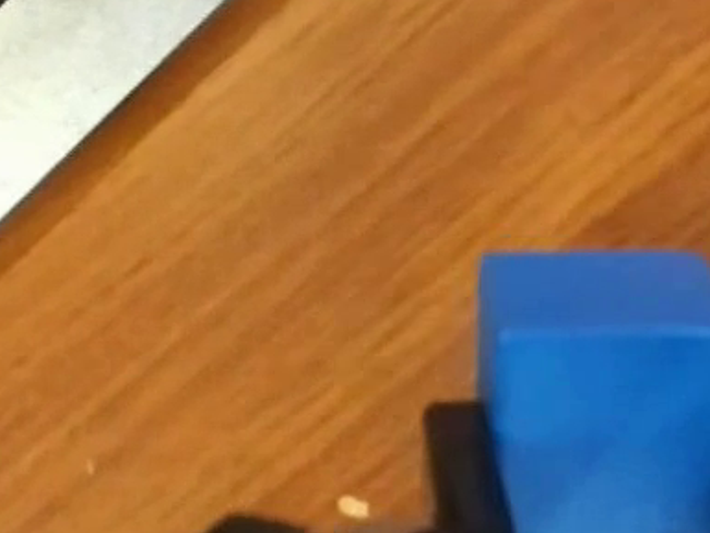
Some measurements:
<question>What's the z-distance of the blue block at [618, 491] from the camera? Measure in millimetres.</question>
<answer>160</answer>
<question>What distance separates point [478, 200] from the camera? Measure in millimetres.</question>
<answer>223</answer>
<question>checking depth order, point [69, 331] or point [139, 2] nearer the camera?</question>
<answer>point [69, 331]</answer>
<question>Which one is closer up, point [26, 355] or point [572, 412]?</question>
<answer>point [572, 412]</answer>
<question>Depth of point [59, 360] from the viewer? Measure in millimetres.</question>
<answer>238</answer>
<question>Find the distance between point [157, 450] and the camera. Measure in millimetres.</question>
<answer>241</answer>
